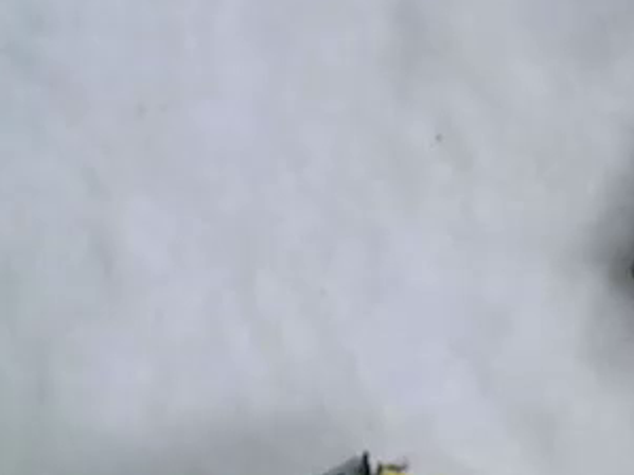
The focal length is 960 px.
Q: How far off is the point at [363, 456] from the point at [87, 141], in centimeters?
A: 6.8
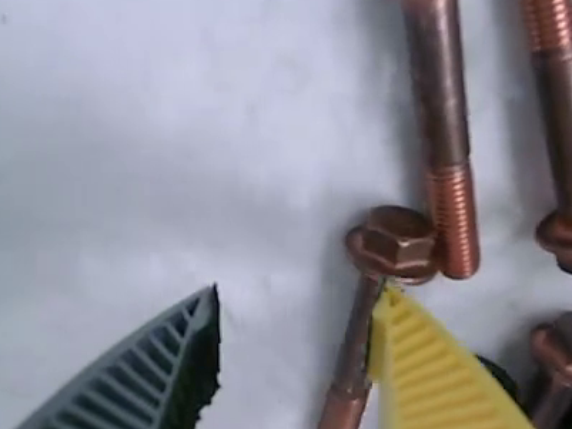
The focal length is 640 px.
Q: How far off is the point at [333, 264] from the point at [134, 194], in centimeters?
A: 4.9
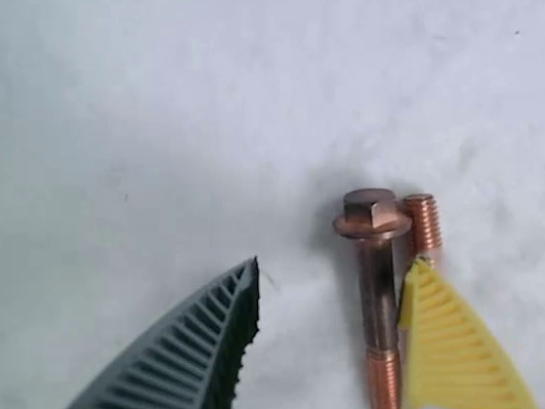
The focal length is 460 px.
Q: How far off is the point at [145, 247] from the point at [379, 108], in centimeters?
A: 8.1
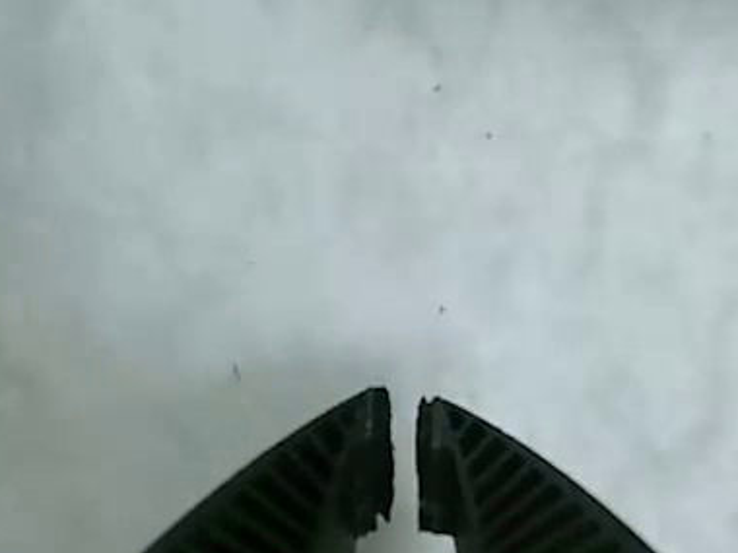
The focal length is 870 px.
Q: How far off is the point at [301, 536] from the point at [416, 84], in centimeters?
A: 10.1
